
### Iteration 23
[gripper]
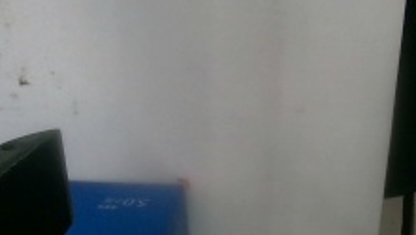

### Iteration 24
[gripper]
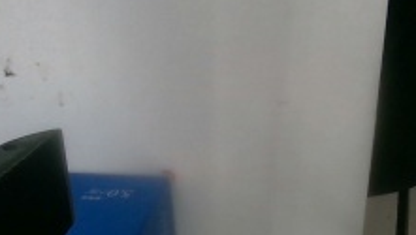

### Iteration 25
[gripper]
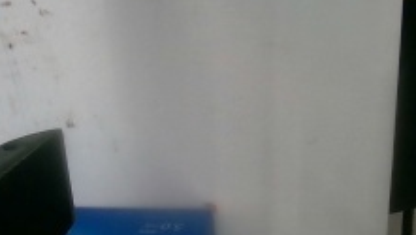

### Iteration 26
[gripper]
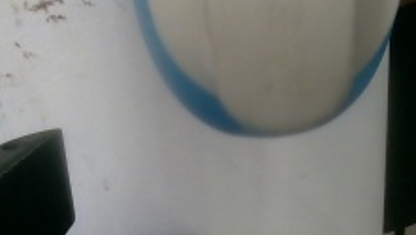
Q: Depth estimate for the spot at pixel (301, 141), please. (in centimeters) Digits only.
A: 30.5
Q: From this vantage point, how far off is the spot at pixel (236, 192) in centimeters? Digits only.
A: 32.5
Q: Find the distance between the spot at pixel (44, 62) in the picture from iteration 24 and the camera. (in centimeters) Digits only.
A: 29.3
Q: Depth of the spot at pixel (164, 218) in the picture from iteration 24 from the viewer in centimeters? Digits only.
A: 29.3
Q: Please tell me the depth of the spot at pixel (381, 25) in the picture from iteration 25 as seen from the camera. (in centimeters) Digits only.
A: 28.0
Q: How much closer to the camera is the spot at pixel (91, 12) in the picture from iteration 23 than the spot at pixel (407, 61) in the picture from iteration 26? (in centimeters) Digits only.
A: 11.3
